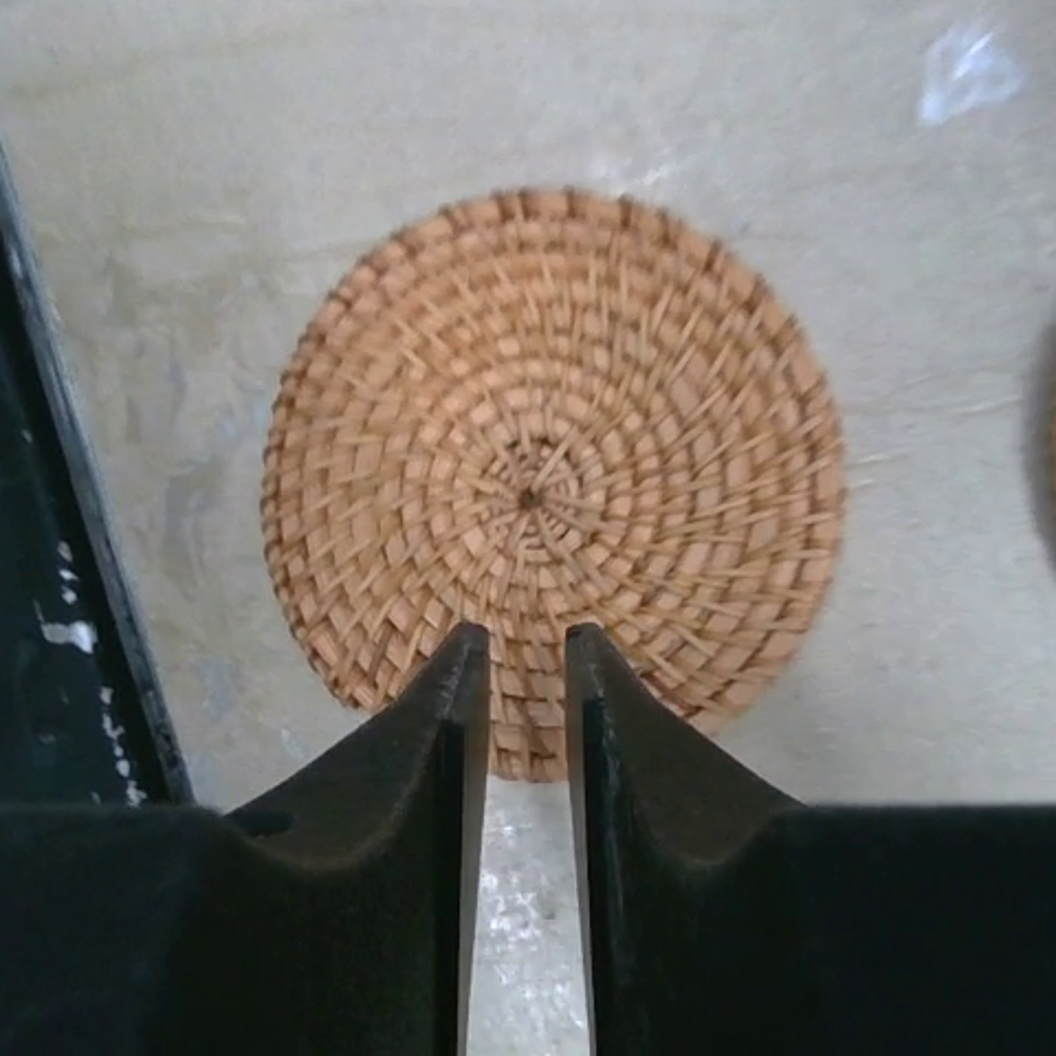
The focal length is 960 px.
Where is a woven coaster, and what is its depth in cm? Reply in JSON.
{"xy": [553, 452], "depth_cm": 17.5}
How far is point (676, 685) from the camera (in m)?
0.171
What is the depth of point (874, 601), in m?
0.168
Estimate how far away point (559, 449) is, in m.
0.174
